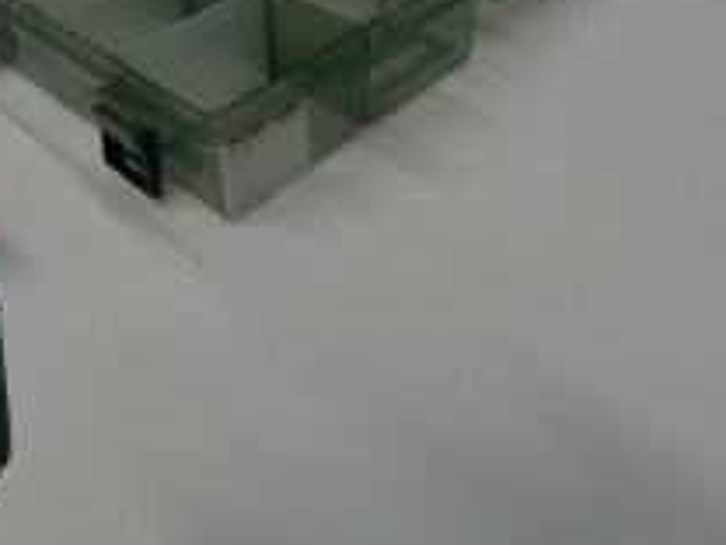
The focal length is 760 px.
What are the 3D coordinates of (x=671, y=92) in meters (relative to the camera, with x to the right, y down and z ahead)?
(0.111, -0.065, 0.282)

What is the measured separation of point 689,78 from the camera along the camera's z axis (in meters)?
0.29

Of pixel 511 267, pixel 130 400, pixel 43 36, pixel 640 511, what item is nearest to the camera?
pixel 640 511

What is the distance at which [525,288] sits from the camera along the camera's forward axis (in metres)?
0.22

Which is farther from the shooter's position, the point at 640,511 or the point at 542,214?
the point at 542,214

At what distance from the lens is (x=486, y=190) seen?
24.8 cm

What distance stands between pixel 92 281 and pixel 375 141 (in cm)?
10.7

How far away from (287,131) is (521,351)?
95 millimetres

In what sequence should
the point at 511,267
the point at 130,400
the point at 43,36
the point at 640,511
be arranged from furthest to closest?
the point at 43,36 > the point at 511,267 > the point at 130,400 > the point at 640,511

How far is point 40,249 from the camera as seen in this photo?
0.23 metres

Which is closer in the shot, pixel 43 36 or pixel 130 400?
pixel 130 400

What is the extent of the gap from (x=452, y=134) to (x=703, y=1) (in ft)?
0.46

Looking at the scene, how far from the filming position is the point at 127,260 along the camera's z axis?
0.23 m

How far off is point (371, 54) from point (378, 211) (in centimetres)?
4.9

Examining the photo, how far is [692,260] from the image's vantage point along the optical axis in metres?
0.23

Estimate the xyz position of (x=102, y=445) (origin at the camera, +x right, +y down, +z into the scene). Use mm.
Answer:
(-65, 43, 185)

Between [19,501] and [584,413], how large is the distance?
0.451ft

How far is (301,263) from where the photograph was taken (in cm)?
22.6

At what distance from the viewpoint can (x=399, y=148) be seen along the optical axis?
0.26 metres

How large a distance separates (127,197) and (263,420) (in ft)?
0.33

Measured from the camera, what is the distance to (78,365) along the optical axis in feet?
0.66

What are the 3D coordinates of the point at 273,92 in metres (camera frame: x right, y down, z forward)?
(-0.026, -0.052, 0.217)
